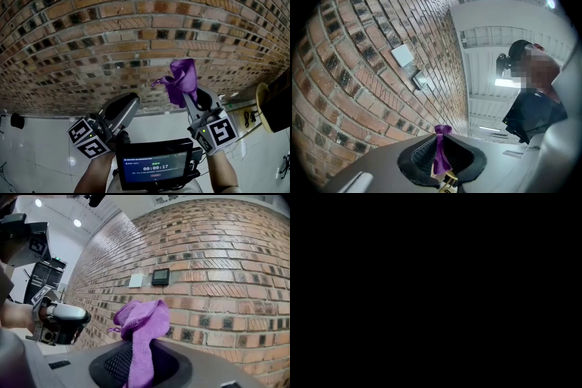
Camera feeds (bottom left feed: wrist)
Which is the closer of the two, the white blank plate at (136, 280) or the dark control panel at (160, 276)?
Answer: the dark control panel
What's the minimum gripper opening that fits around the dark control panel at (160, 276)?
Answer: 0.085 meters
